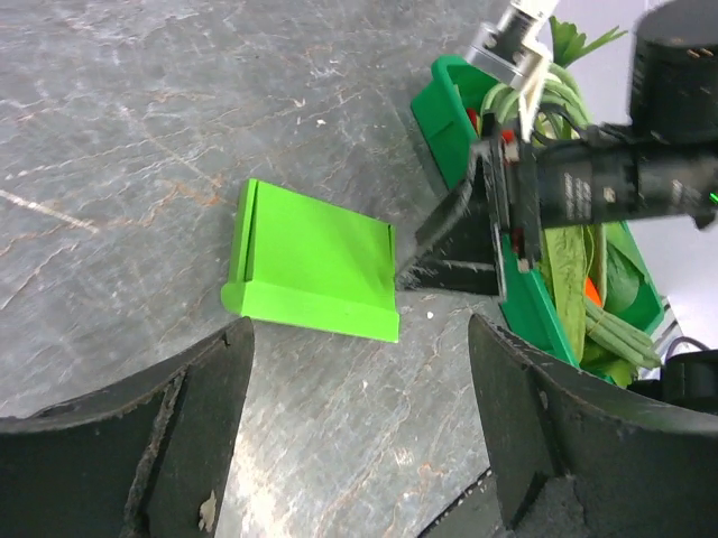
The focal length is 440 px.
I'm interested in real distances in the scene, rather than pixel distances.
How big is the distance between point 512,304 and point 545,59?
0.853ft

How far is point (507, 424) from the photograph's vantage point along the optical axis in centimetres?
11.0

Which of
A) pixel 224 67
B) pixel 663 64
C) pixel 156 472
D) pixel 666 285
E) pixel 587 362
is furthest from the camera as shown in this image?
pixel 666 285

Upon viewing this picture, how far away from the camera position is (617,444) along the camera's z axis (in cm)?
6.2

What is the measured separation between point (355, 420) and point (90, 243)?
219 millimetres

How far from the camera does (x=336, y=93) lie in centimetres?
41.9

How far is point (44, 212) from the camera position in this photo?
0.26m

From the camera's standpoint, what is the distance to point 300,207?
0.33 metres

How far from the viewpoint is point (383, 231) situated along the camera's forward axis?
369 mm

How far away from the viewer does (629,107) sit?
246 mm

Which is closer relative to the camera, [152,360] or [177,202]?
[152,360]

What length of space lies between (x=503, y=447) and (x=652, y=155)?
0.730ft

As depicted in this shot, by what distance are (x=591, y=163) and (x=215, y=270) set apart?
10.02 inches

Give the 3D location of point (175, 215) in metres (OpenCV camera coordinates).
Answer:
(-0.131, -0.037, 0.301)

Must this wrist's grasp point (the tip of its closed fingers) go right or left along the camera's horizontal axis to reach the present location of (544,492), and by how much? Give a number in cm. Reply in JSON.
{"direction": "right", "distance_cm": 3.8}

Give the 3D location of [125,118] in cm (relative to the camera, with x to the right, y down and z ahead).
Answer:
(-16.5, -10.4, 29.8)

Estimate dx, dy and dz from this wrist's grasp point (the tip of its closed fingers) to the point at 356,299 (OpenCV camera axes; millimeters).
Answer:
(-5, 2, 175)

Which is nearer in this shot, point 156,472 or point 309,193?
point 156,472

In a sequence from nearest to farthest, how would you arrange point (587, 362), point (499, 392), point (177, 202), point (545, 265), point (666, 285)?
1. point (499, 392)
2. point (177, 202)
3. point (545, 265)
4. point (587, 362)
5. point (666, 285)

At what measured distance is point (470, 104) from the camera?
1.663ft

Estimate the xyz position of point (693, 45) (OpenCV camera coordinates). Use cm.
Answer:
(15.1, -10.4, 20.1)

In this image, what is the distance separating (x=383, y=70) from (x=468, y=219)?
0.26m

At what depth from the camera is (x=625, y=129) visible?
0.871 feet

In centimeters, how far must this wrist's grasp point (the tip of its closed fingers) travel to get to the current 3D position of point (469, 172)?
15.3

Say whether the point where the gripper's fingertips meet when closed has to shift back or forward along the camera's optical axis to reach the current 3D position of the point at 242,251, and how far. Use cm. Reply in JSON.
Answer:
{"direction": "forward", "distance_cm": 14.3}

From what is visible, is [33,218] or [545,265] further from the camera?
[545,265]

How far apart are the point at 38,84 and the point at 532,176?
0.31 m
